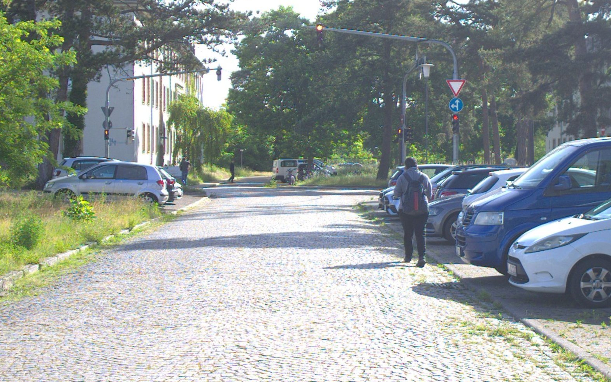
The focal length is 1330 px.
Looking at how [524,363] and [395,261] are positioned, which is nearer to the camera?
[524,363]

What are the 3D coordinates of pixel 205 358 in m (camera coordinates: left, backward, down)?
(0.77, -10.26, 1.28)

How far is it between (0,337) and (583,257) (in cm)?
649

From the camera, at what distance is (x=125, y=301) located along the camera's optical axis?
1459cm

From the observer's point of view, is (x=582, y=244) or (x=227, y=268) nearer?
(x=582, y=244)

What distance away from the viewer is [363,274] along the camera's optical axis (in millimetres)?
18369

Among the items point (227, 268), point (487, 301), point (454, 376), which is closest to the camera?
point (454, 376)

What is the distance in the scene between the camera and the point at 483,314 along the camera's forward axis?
1440 centimetres

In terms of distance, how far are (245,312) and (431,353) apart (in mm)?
3122

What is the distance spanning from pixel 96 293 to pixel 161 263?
13.2 ft

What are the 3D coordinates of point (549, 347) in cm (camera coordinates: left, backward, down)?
(-219, -1195, 139)

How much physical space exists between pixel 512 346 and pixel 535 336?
1.59 ft

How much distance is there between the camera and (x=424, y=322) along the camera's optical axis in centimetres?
1330

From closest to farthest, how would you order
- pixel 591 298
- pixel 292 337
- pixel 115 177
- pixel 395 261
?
1. pixel 292 337
2. pixel 591 298
3. pixel 395 261
4. pixel 115 177

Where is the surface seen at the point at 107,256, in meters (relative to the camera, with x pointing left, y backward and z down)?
(3.30, -22.35, 1.08)

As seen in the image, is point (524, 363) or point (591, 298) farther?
point (591, 298)

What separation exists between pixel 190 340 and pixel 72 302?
12.7ft

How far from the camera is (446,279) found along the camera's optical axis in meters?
18.7

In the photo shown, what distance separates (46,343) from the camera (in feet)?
37.3

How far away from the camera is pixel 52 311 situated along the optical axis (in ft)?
46.4

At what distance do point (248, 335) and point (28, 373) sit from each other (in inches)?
99.5

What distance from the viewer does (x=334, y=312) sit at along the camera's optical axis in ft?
45.5

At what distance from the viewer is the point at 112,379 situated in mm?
9313
